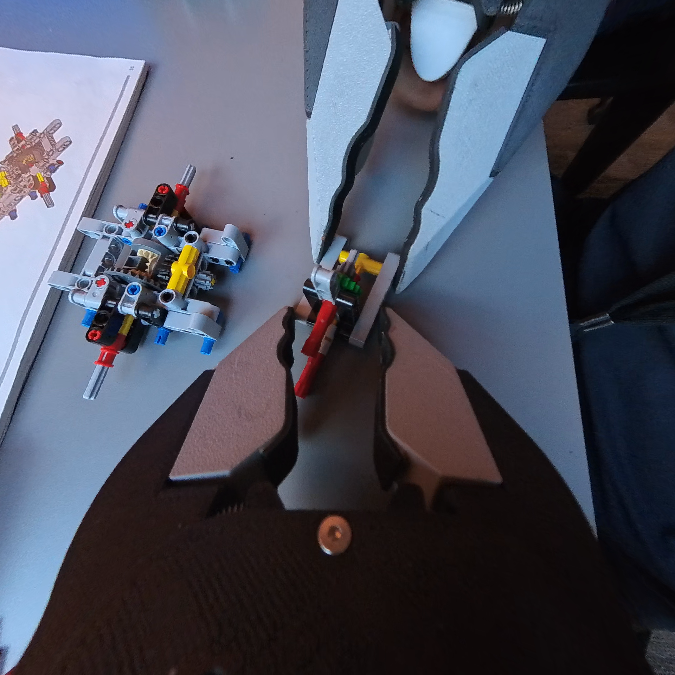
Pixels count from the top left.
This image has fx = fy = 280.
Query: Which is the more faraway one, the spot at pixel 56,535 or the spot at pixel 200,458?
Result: spot at pixel 56,535
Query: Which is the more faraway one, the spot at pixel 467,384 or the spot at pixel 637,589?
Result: spot at pixel 637,589
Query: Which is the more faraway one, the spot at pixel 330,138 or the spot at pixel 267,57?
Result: spot at pixel 267,57
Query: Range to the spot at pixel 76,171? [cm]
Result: 17.3
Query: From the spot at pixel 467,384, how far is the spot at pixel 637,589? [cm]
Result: 27.3
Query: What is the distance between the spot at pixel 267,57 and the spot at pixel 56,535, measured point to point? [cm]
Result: 30.7
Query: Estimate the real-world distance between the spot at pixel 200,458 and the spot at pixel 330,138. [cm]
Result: 12.9
